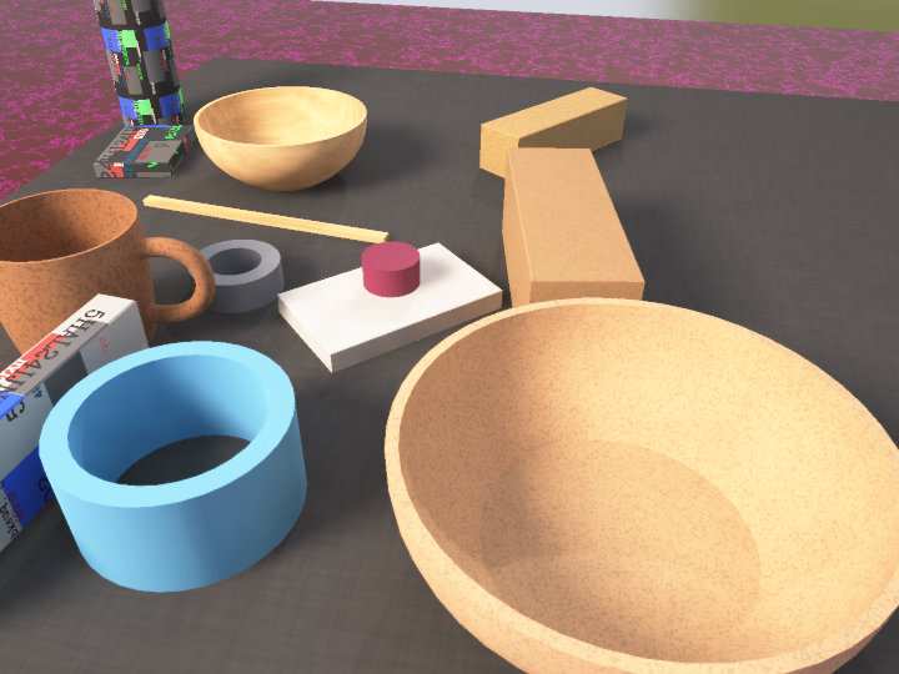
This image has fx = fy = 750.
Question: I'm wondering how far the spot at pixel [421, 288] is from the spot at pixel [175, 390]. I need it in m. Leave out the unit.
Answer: 0.155

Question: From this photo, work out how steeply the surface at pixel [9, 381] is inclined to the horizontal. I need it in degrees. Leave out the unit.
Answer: 0

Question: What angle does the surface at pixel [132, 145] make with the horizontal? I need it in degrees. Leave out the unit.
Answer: 0

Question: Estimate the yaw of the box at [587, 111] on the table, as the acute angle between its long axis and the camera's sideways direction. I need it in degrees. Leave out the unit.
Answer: 43

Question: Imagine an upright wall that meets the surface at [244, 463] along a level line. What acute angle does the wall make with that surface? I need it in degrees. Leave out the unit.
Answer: 89

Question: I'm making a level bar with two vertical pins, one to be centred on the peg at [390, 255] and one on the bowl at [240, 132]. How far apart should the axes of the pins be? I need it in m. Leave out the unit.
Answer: 0.200

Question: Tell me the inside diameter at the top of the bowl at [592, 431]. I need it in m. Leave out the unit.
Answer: 0.173

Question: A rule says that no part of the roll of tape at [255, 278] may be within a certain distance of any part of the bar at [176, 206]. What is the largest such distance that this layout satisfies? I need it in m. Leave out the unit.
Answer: 0.051

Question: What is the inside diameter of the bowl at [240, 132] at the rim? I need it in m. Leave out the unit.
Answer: 0.121

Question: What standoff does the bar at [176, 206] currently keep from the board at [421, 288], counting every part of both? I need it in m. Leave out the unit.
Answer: 0.036

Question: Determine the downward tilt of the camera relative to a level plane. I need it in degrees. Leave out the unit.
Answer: 36

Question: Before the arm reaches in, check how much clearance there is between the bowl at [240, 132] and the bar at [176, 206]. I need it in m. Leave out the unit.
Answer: 0.024

